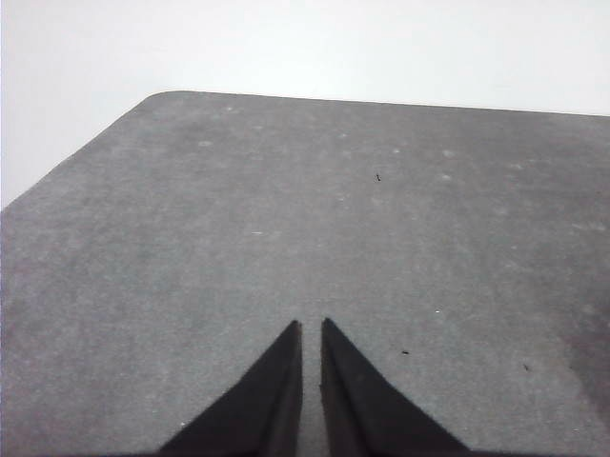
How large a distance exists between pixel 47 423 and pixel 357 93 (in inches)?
24.21

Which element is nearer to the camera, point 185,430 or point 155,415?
point 185,430

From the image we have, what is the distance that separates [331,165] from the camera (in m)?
0.500

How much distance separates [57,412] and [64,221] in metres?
0.201

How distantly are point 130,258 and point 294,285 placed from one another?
13.0 centimetres

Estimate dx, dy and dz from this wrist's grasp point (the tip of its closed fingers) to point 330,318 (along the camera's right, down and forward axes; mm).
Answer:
(11, 31, 169)

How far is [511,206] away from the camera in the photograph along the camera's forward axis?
0.436 m

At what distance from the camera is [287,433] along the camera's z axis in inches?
3.72

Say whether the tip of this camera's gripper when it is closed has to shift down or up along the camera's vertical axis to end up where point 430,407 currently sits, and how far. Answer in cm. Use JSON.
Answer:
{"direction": "down", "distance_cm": 6.8}

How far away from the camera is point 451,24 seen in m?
0.643

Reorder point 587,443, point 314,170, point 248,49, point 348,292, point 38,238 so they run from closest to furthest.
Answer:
1. point 587,443
2. point 348,292
3. point 38,238
4. point 314,170
5. point 248,49

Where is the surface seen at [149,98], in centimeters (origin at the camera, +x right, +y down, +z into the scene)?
(-25.5, -20.5, 67.9)

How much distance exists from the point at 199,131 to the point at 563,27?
55.0 cm

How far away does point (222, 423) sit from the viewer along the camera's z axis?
7.4cm

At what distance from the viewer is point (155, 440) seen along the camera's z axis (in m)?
0.216

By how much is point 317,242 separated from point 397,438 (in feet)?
0.985

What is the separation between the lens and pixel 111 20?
2.140 ft

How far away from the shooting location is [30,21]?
2.125 ft

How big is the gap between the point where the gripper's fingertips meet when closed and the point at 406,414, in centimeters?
5.0

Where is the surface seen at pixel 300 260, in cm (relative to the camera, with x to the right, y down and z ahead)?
(-0.9, 2.5, 34.5)

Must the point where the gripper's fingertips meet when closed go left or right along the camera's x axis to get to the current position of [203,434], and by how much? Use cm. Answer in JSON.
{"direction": "left", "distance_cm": 1.9}

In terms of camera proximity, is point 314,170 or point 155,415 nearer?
point 155,415

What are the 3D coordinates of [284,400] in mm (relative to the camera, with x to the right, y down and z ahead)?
(-6, 35, 88)

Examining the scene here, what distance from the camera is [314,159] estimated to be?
1.684 ft

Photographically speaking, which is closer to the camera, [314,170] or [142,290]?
[142,290]

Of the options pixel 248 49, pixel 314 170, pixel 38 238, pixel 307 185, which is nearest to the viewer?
pixel 38 238

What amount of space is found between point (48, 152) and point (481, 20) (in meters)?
0.742
